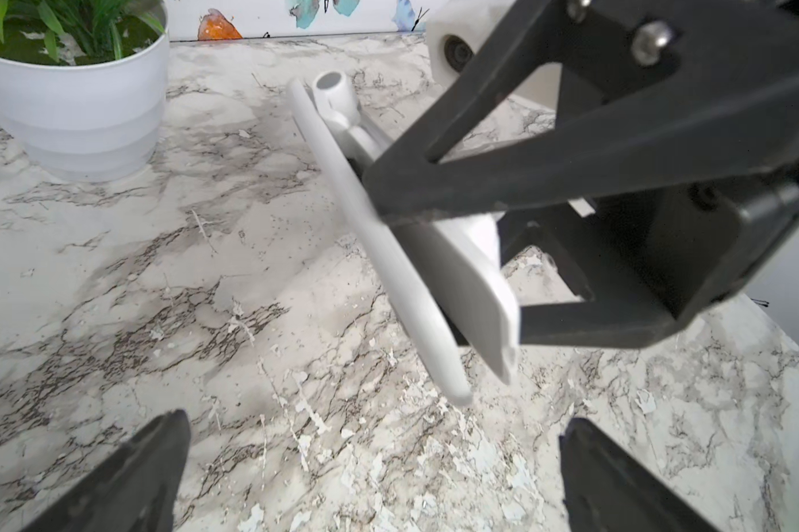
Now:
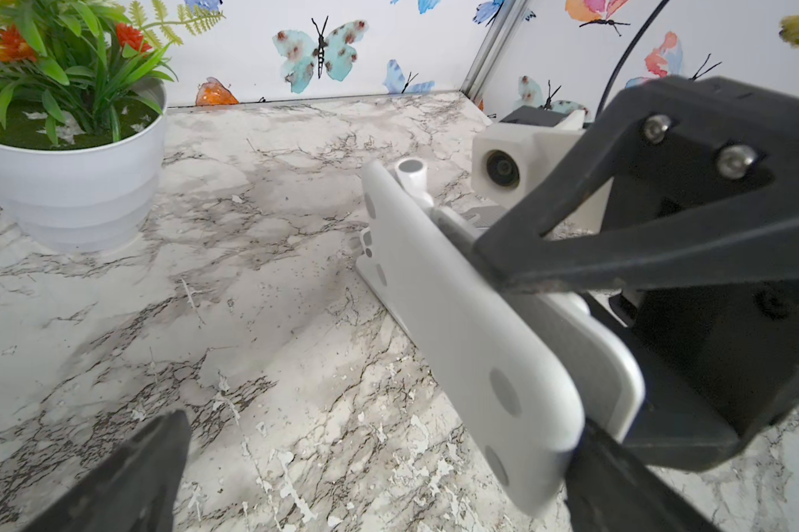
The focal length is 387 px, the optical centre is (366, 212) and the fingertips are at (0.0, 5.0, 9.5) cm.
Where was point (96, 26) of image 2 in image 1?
out of view
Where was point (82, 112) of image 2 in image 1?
[82, 30]
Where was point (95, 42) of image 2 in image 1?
out of view
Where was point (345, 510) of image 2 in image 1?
[357, 424]
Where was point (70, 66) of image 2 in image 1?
out of view
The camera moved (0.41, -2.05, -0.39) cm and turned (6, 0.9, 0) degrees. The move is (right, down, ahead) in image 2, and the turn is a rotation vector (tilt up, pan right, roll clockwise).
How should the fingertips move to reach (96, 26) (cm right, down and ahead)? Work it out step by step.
In image 1: out of view, so can't triangulate
Estimated depth ≈ 21.7 cm
Right of the camera ≈ -15.2 cm
Down from the camera ≈ -9.8 cm
From the fingertips = (right, down, depth) - fingertips = (-15.2, -9.8, 21.7) - (0.0, 5.0, 9.5) = (-15.2, -14.8, 12.2) cm
Would closing now pinch that exact spot? no
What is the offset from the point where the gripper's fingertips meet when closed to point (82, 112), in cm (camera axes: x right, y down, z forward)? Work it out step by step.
In image 1: (82, 30)
Lens distortion: small, but non-square pixels can throw off triangulation
Estimated depth ≈ 24.9 cm
Right of the camera ≈ -18.3 cm
Down from the camera ≈ -6.1 cm
From the fingertips = (right, down, depth) - fingertips = (-18.3, -6.1, 24.9) - (0.0, 5.0, 9.5) = (-18.3, -11.1, 15.4) cm
Would closing now pinch that exact spot? no
